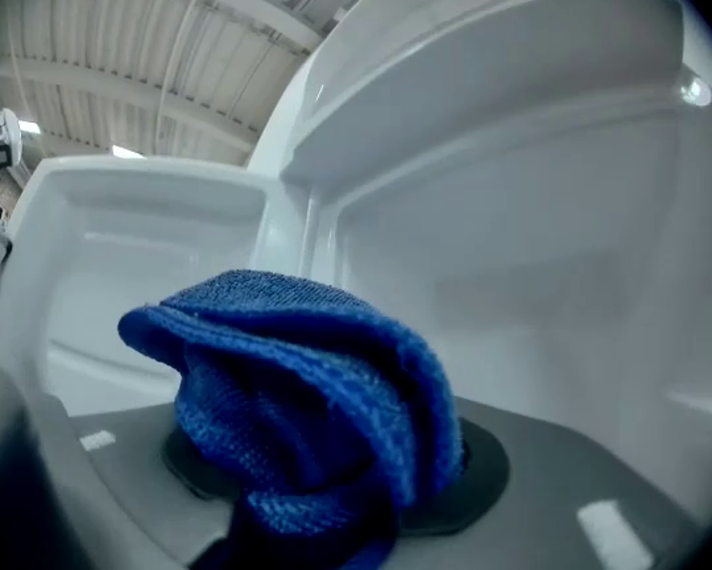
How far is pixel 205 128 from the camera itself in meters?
1.73

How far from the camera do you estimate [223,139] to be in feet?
6.37

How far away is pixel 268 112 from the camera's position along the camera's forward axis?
192.3cm

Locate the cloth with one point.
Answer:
(298, 405)

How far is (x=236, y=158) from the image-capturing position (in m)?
2.47

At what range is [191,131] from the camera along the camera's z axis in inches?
72.38

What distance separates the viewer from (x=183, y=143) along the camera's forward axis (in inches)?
77.24

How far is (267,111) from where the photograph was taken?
1.90 m

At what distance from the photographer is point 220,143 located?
2.15 meters
